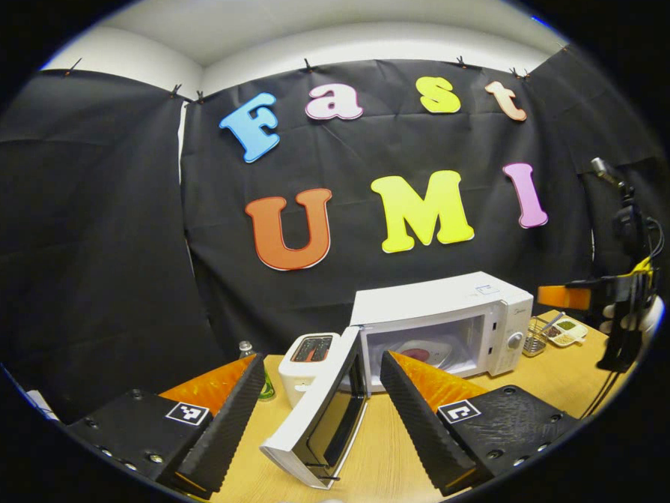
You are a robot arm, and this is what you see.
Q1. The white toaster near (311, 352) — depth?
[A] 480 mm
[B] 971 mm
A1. A

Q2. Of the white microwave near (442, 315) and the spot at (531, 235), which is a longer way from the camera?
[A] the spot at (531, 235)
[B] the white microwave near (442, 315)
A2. A

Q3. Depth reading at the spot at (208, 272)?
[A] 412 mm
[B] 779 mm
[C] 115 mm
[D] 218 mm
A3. B

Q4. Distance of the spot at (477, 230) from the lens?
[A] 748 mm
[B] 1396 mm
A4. A

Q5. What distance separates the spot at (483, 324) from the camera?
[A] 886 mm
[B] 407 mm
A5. B

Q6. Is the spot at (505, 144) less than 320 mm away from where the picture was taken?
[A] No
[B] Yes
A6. A

